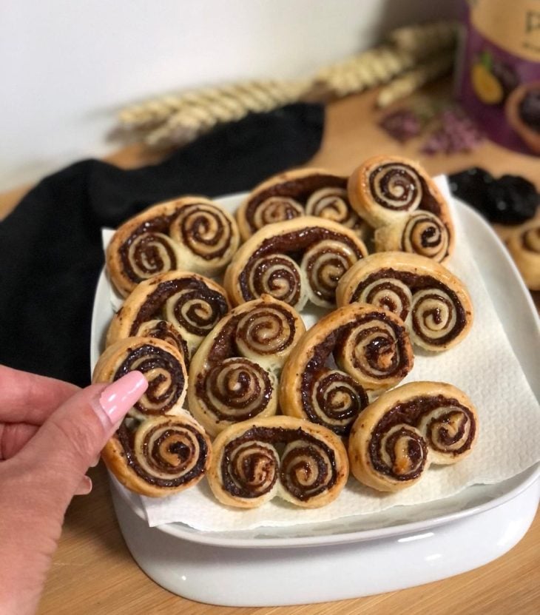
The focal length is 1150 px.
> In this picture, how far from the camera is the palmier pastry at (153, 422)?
About 49.6 centimeters from the camera.
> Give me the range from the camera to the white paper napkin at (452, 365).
I'd say 54.7 centimeters.
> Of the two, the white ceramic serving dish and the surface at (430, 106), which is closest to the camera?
It looks like the white ceramic serving dish is nearer.
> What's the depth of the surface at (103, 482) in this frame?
55.3 centimeters, roughly.
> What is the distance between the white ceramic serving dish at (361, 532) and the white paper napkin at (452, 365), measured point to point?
Just about 10.5 centimeters.
